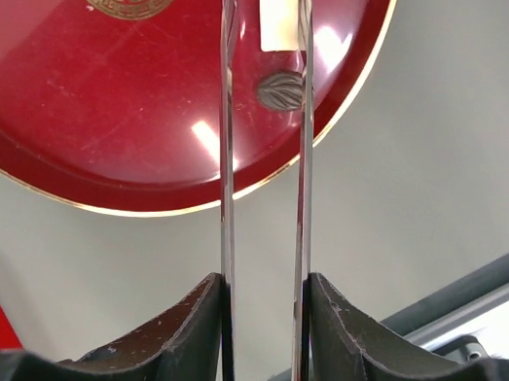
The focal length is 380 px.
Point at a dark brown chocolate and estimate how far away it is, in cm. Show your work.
Location: (280, 89)
Opposite edges: (255, 91), (304, 91)
Size in the image = 304 - 255 = 49 px
Real size ≈ 2.9 cm
Depth = focal length * real size / size in the image = 380 * 2.9 / 49 = 22.5 cm
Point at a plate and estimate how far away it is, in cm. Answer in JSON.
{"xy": [81, 109], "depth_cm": 24.3}
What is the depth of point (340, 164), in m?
0.260
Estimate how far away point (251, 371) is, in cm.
32.9
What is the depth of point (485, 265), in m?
0.293
